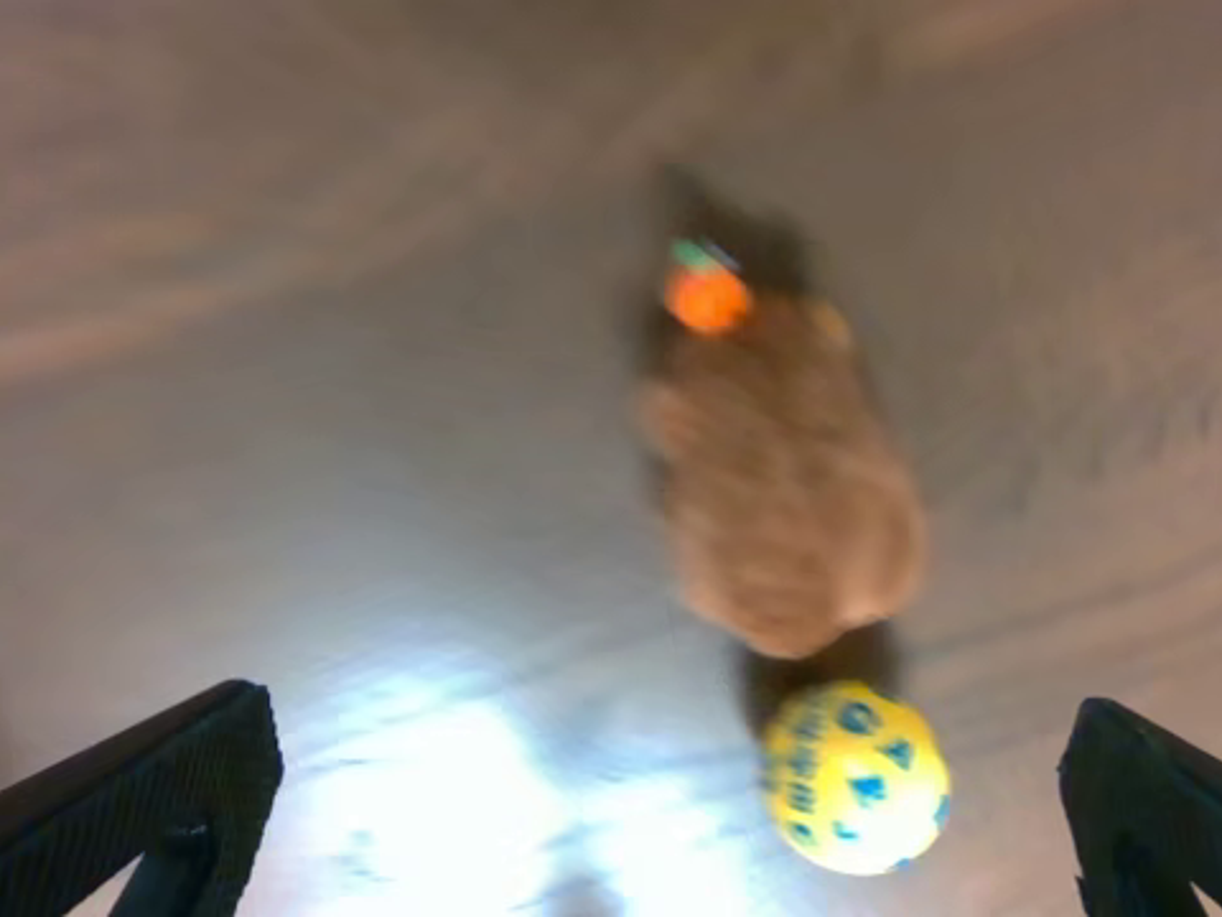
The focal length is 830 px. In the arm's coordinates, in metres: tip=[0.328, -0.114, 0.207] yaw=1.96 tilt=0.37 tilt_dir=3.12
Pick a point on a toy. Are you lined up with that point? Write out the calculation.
Toy: at (854, 780)
Spot straight below the gripper: (570, 498)
Gap right in the picture ≈ 0.091 m
Gap up in the picture ≈ -0.088 m
Picture right, in the arm's axes = (cos(yaw), sin(yaw)) = (cos(1.96), sin(1.96)) = (-0.379, 0.925)
Picture up, in the arm's axes = (-sin(yaw), cos(yaw)) = (-0.925, -0.379)
Move = gap right · picture right + gap up · picture up = 0.091 · (-0.379, 0.925) + (-0.088) · (-0.925, -0.379) = (0.047, 0.118) m
New position = tip + move = (0.328, -0.114) + (0.047, 0.118) = (0.375, 0.004) m
Distance to move = √(0.047² + 0.118²) = 0.127 m
Lined up (within 0.02 m)? 0.127 ≥ 0.02, so no
